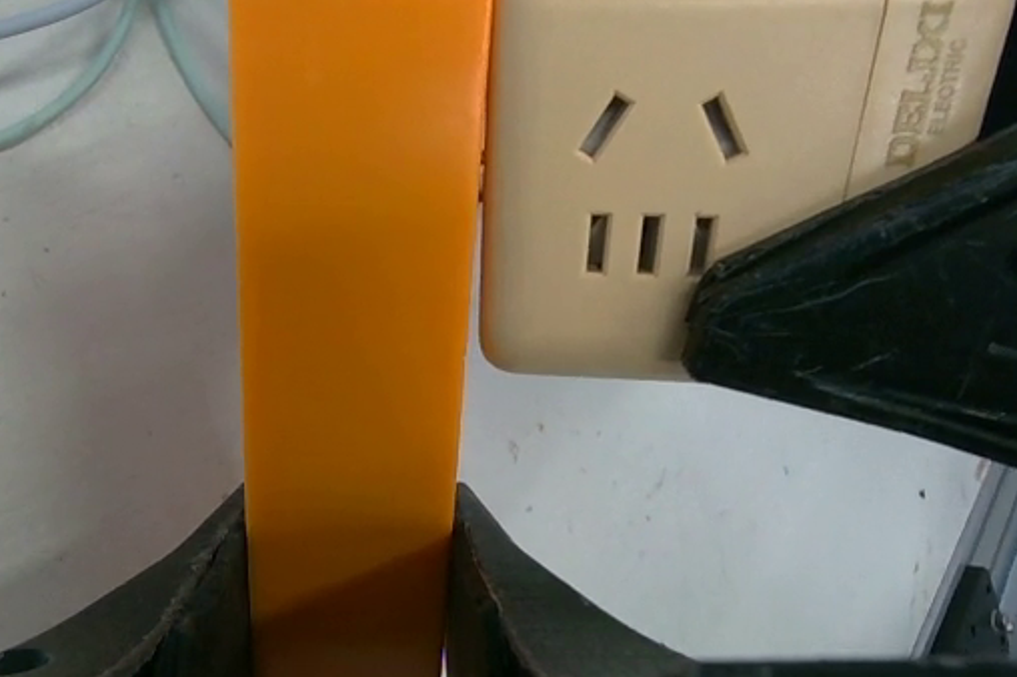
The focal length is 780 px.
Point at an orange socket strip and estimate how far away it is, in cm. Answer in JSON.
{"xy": [359, 1], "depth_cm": 9.0}
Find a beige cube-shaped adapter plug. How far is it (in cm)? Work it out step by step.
Position in the image: (705, 85)
Edges: (487, 151), (949, 151)
Size in pixels = 949 - 487 = 462 px
True size ≈ 5.3 cm
Depth = focal length × true size / size in pixels = 780 × 5.3 / 462 = 8.9 cm
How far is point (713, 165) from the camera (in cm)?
9.3
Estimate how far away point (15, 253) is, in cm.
16.2
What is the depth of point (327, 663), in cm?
12.4
